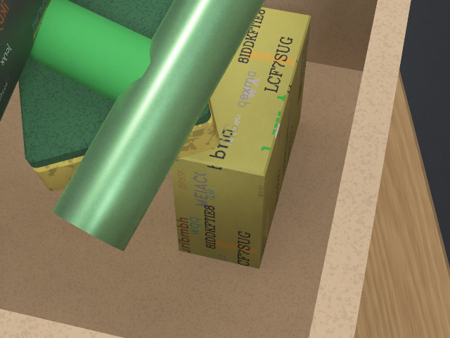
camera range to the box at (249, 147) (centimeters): 31.1
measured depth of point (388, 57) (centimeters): 20.4
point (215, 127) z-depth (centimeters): 30.0
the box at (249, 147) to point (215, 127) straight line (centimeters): 1.9
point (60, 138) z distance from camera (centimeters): 29.1
